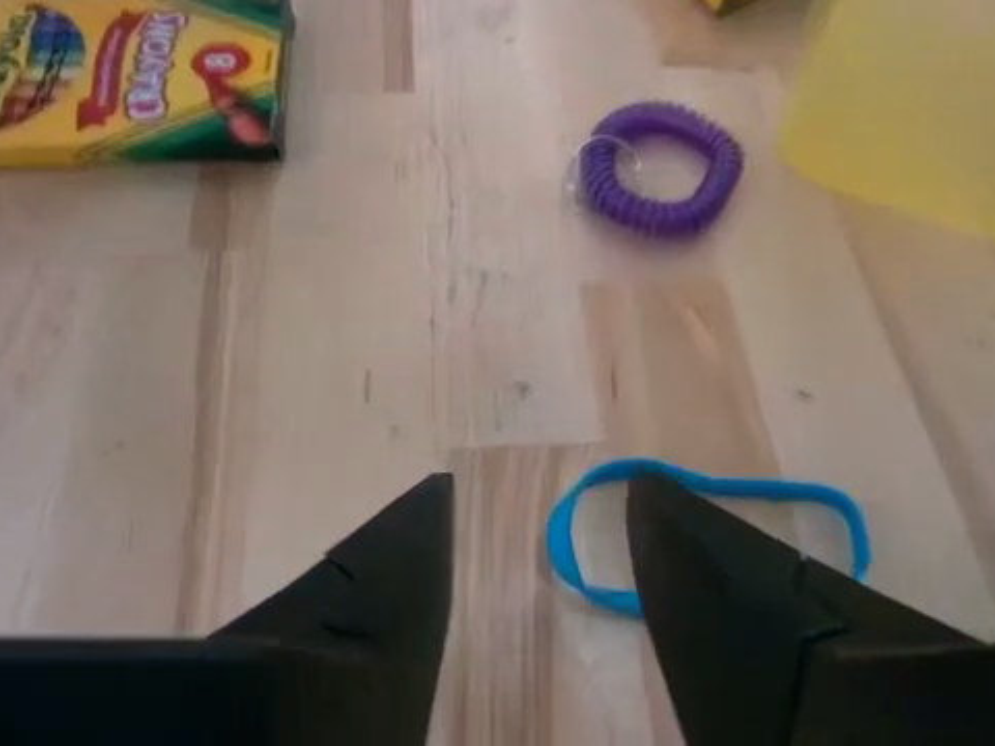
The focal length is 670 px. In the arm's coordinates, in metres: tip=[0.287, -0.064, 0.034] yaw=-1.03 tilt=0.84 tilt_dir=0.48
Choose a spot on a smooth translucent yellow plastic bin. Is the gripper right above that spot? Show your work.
Smooth translucent yellow plastic bin: pixel (964, 112)
Spot straight below the gripper: (514, 566)
Offset right in the picture ≈ 0.118 m
Offset up in the picture ≈ 0.110 m
Picture right, in the arm's axes = (cos(yaw), sin(yaw)) = (cos(-1.03), sin(-1.03)) = (0.515, -0.857)
Picture up, in the arm's axes = (-sin(yaw), cos(yaw)) = (0.857, 0.515)
Move = offset right · picture right + offset up · picture up = 0.118 · (0.515, -0.857) + 0.110 · (0.857, 0.515) = (0.155, -0.044) m
Target = tip + move = (0.287, -0.064) + (0.155, -0.044) = (0.442, -0.108) m
Distance to move = √(0.155² + (-0.044)²) = 0.161 m
Lined up (within 0.02 m)? 0.161 ≥ 0.02, so no
